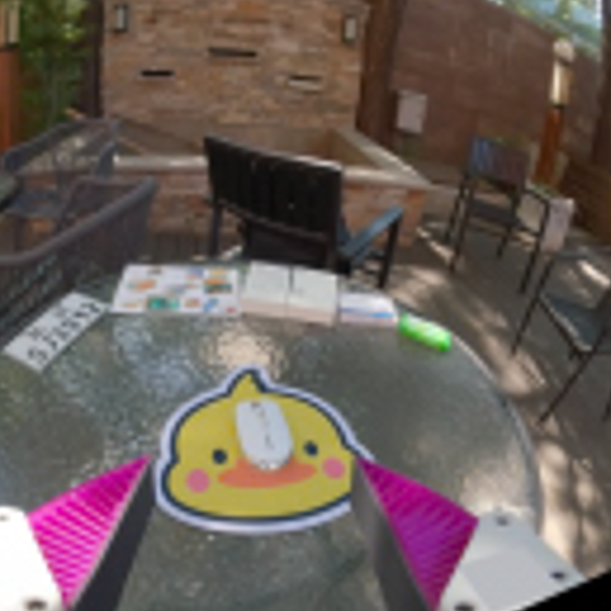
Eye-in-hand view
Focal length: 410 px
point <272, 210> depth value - 47.1 inches
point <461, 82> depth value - 161.8 inches
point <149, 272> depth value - 27.9 inches
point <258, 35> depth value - 133.4 inches
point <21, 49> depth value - 90.7 inches
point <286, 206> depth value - 45.4 inches
